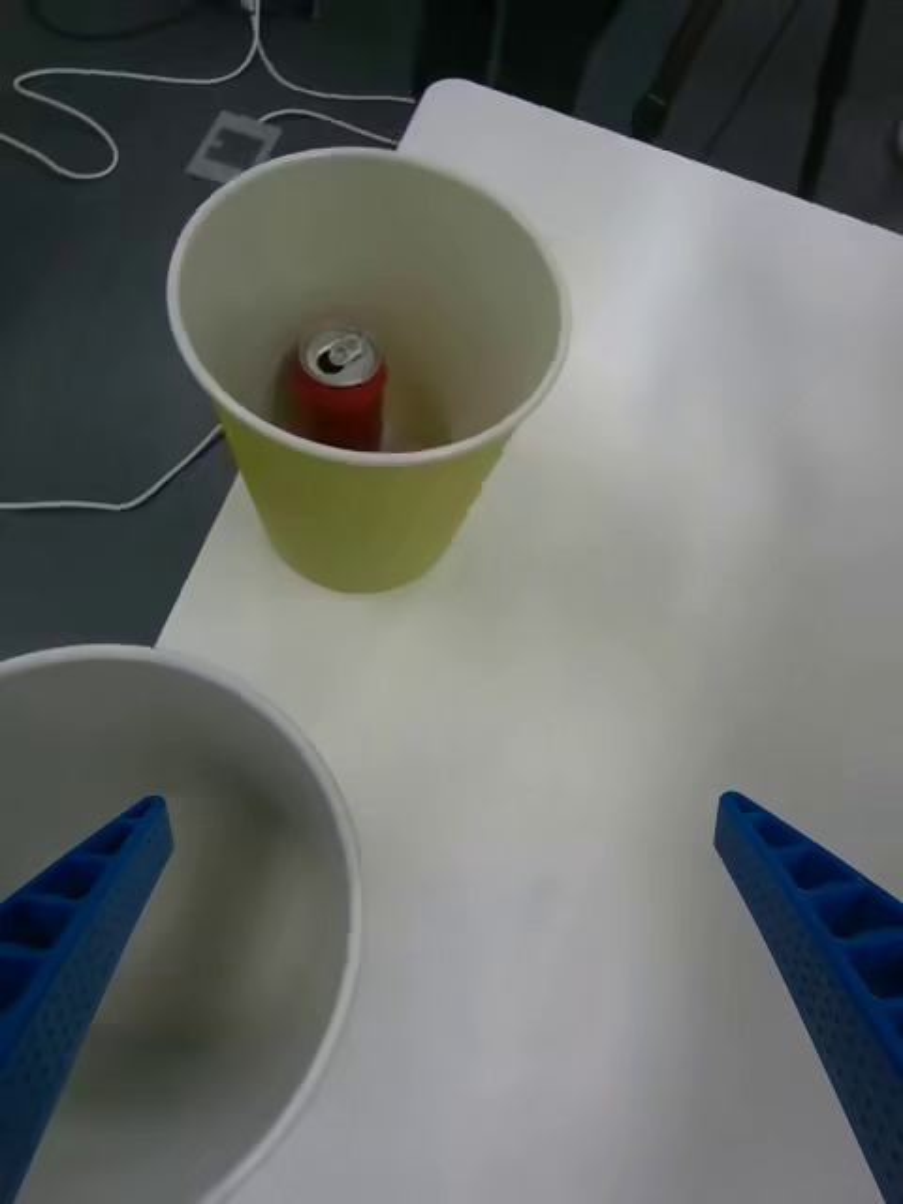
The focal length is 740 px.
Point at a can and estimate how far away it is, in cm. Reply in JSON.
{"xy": [337, 386], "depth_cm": 46.3}
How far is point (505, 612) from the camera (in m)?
0.58
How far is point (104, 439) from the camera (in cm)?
140.7
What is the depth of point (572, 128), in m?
0.81
